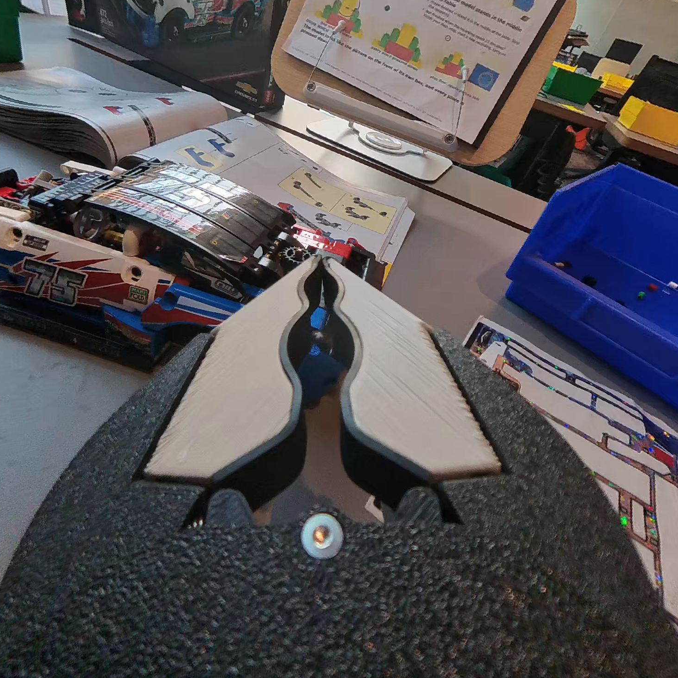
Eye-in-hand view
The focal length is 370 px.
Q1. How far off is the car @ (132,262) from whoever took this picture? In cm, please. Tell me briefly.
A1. 18.2 cm from the camera.

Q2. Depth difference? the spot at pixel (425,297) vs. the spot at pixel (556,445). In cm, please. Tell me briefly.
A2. Close to 24.9 cm.

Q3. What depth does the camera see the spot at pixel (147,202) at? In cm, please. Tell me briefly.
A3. Roughly 18.4 cm.

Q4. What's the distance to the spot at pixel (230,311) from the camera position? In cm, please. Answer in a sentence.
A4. It's roughly 17.9 cm from the lens.

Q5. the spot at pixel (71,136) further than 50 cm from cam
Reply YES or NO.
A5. NO

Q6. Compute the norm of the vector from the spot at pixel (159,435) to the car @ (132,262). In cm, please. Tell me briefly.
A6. Best guess: 14.4 cm.

